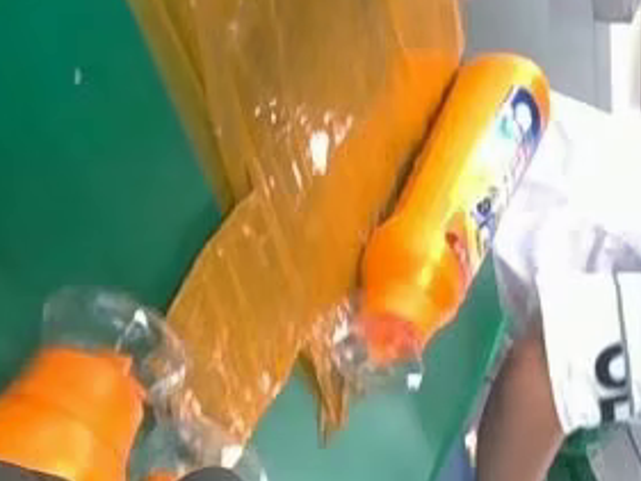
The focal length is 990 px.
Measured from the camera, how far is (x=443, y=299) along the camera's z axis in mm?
645

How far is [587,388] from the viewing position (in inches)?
36.73

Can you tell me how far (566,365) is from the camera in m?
0.935

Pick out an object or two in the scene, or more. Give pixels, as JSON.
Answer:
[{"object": "bottle", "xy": [71, 409]}]

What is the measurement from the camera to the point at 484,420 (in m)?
1.000
